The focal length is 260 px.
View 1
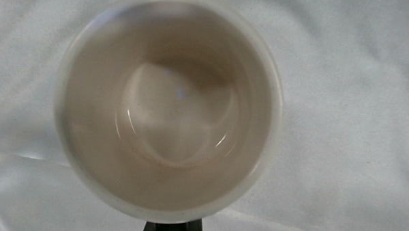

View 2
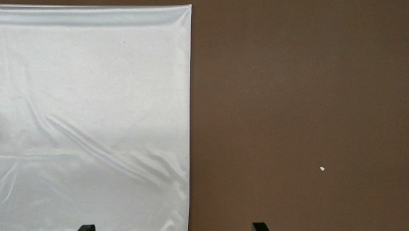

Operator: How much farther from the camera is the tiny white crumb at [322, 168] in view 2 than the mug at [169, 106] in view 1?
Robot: 32.9 cm.
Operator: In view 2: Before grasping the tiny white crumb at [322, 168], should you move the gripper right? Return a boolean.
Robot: True
